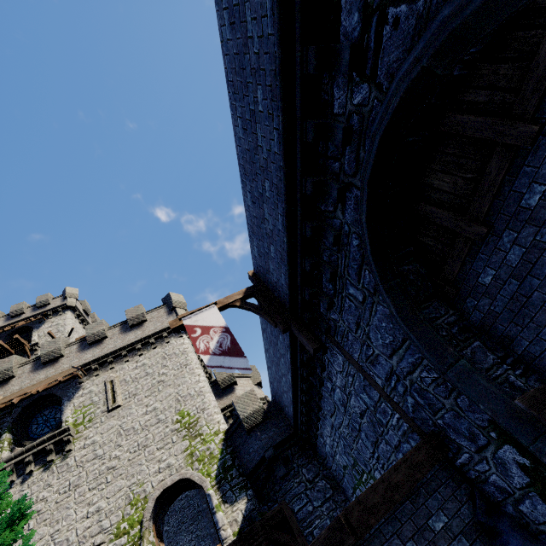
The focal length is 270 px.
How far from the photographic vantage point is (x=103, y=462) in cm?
1505

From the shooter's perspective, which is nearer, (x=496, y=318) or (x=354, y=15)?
(x=354, y=15)

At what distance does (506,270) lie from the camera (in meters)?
4.12

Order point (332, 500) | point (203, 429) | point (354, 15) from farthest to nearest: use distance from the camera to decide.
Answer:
point (203, 429)
point (332, 500)
point (354, 15)

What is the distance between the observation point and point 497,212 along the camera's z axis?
155 inches

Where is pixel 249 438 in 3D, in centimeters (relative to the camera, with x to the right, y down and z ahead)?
(-127, 896, 1474)

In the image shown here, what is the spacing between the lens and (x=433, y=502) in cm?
499

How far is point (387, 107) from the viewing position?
138 inches

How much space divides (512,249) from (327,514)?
13.9 m

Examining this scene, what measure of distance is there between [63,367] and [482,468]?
23.9 meters

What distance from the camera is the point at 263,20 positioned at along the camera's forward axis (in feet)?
14.9

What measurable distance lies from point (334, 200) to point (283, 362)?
7.92 m

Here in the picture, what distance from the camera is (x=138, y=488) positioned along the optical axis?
46.1 feet

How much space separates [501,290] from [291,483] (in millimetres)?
13570

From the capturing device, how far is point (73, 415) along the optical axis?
675 inches

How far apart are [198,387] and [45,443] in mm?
8697

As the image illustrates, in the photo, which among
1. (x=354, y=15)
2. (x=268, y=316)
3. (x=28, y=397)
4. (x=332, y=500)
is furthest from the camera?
(x=28, y=397)

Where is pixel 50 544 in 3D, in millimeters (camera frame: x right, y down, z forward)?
(-10278, 12566, 12625)

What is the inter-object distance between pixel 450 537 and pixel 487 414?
100 inches

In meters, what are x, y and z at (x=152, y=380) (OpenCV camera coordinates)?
(-8.25, 7.32, 18.66)

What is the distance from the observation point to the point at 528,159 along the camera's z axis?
11.3ft

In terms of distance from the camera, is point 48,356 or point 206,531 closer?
point 48,356

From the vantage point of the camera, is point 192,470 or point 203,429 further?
point 203,429
